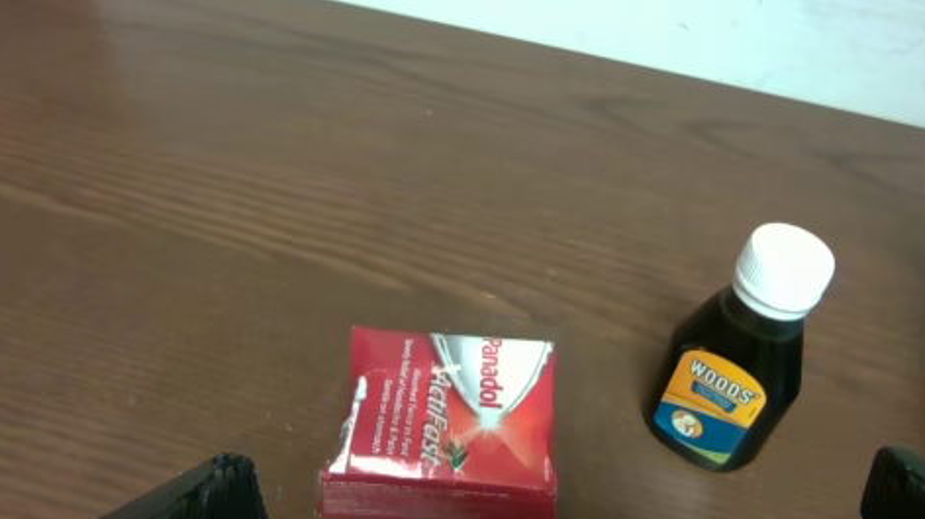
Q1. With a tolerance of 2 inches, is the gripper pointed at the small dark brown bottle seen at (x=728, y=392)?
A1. no

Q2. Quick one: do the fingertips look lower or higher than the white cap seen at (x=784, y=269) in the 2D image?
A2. lower

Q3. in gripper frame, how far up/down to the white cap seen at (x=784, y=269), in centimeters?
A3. down 2.5 centimeters

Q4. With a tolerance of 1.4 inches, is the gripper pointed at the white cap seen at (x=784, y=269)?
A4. no

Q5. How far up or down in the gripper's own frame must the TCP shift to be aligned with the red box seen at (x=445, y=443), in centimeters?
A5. down 9.0 centimeters

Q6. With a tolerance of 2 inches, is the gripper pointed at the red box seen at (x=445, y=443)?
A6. no

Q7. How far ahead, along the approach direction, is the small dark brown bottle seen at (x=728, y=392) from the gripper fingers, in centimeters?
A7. 12.8 centimeters

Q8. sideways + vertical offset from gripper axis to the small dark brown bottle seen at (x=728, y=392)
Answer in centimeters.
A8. right 7.0 centimeters; down 8.2 centimeters

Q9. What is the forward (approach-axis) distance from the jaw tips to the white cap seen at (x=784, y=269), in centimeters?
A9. 12.0 centimeters

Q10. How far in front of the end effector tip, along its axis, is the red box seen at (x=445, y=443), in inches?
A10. 4.3 inches

